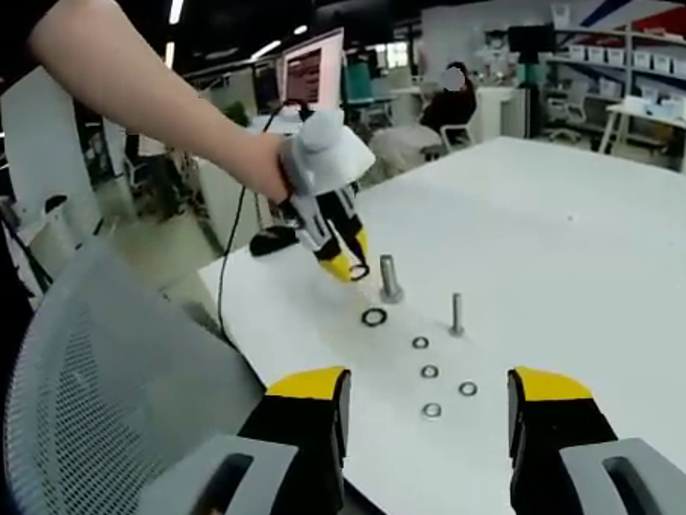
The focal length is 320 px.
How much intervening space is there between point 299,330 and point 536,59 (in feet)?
14.354

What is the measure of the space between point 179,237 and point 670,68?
260.52 inches

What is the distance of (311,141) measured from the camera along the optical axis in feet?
0.854

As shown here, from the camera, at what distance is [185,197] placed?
357.8cm

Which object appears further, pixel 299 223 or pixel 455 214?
pixel 455 214

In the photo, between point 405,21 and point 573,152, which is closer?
point 573,152

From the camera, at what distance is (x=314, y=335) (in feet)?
1.323

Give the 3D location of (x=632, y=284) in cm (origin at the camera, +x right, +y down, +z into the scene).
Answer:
(40.3, 5.0, 31.6)

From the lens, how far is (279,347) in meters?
0.396

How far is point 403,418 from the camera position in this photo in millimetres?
277

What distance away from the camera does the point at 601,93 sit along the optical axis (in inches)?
125.64

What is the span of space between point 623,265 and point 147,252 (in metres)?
3.291

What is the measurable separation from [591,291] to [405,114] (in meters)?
4.032

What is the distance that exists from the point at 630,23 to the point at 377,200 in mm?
5472

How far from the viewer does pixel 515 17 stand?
11.786 ft

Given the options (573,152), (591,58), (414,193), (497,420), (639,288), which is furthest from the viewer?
(591,58)

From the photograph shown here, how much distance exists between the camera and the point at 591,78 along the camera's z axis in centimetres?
321.7

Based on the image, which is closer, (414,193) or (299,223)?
(299,223)

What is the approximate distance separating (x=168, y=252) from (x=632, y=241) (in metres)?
2.994

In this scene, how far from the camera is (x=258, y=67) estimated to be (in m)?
4.565

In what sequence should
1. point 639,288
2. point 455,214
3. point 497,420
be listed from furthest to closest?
point 455,214, point 639,288, point 497,420

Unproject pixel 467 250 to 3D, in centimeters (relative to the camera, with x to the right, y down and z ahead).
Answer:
(19.9, -1.0, 48.8)

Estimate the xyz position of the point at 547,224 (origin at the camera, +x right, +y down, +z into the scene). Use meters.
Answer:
(0.373, -0.056, 0.500)
